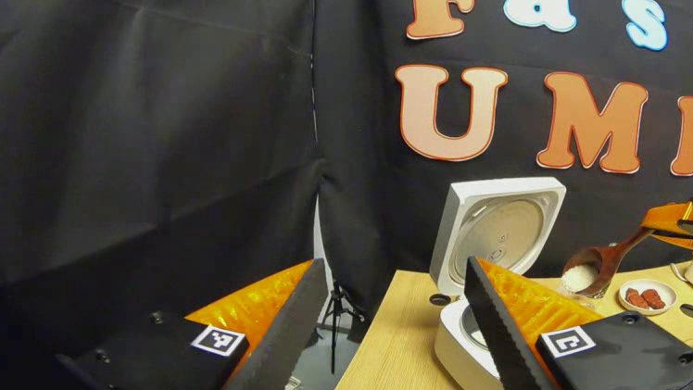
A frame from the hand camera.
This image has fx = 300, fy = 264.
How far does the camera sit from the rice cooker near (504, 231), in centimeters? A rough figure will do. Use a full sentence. The rice cooker near (504, 231) appears at a camera distance of 44 centimeters.
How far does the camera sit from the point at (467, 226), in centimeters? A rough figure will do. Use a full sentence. The point at (467, 226) appears at a camera distance of 41 centimeters.
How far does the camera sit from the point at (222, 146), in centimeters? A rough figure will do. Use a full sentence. The point at (222, 146) appears at a camera distance of 61 centimeters.
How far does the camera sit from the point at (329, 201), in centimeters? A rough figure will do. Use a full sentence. The point at (329, 201) appears at a camera distance of 107 centimeters.
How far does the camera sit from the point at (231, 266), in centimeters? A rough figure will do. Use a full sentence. The point at (231, 266) appears at a camera distance of 66 centimeters.
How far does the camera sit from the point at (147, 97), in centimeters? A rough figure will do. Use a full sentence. The point at (147, 97) appears at a camera distance of 41 centimeters.
